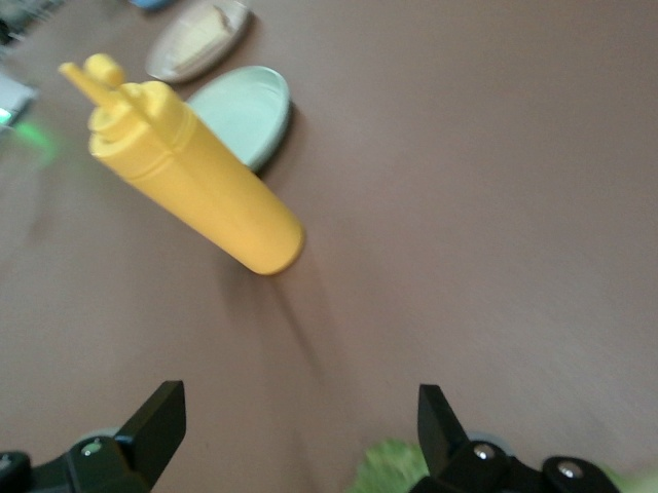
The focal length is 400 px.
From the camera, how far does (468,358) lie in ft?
0.80

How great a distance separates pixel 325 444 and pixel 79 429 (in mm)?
254

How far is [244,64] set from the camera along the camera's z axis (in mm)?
566

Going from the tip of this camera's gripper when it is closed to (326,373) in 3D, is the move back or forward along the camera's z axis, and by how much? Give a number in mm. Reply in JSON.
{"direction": "forward", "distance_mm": 116}

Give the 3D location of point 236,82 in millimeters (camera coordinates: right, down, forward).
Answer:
(-121, -212, 507)

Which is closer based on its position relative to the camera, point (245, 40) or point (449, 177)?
point (449, 177)

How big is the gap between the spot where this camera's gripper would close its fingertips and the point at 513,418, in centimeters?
12.8

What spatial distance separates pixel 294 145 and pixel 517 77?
218 millimetres

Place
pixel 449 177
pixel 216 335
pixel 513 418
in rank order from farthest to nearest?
pixel 216 335 > pixel 449 177 > pixel 513 418

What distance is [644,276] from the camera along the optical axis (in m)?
0.22

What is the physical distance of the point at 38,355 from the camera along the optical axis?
0.45 m

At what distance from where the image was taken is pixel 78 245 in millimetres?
527

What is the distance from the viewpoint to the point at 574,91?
0.984 feet

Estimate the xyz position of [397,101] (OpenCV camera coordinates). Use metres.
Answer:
(0.064, -0.142, 0.383)

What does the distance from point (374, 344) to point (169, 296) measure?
0.23 m

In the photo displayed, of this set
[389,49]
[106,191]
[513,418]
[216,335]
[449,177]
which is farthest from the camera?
[106,191]

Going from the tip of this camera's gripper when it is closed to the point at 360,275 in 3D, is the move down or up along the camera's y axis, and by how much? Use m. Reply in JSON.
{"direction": "up", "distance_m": 0.039}

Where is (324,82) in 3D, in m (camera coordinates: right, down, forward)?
(-0.008, -0.190, 0.455)

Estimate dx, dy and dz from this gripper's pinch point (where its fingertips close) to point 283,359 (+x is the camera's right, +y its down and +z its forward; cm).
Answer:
(-2.6, 2.5, 13.7)

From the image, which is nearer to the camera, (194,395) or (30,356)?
(194,395)

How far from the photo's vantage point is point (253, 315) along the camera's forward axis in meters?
0.33

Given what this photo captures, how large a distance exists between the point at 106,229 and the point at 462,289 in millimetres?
458

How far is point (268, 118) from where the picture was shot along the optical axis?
0.45 meters

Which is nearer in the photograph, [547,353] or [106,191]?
[547,353]

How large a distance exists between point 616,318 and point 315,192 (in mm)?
249

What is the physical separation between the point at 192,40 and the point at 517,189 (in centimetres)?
62.0

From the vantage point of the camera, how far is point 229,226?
28.8cm
